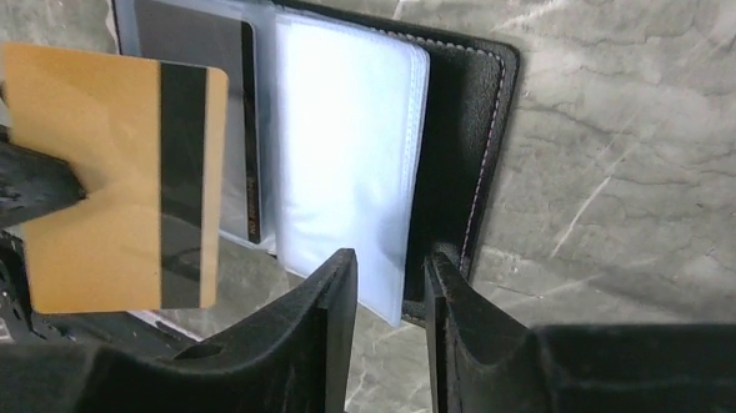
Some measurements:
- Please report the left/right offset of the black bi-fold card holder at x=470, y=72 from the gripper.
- right 2.0cm
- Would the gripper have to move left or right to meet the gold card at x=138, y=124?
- left
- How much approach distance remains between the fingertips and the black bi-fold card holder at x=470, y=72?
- about 3.2cm
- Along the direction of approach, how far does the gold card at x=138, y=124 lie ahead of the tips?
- about 2.2cm
